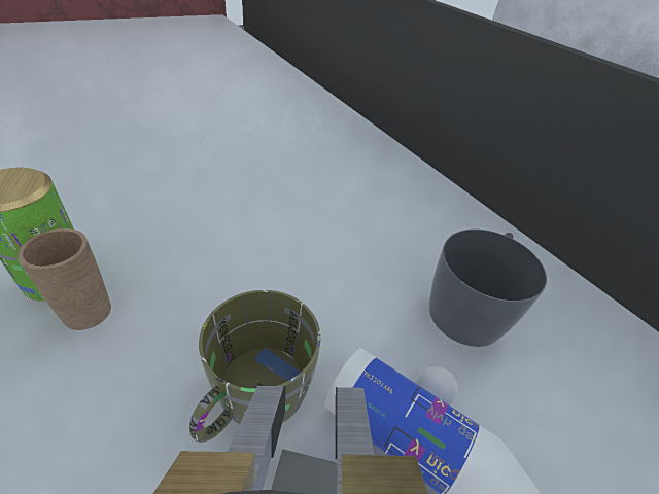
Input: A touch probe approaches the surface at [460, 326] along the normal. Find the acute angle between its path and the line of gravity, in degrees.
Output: 82
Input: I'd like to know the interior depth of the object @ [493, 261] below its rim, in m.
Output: 0.082
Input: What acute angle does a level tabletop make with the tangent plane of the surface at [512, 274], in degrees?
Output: 85
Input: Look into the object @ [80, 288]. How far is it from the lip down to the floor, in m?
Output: 0.087
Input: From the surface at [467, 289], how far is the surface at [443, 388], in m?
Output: 0.090
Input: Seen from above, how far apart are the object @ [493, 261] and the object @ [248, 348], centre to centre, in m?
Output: 0.234
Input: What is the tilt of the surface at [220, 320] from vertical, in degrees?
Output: 2
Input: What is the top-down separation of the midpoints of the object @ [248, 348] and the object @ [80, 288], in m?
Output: 0.198
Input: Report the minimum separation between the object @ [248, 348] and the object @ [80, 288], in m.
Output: 0.127
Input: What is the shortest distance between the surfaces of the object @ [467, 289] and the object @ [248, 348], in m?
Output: 0.138
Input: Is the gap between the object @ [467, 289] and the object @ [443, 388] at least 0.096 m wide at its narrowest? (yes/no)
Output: no
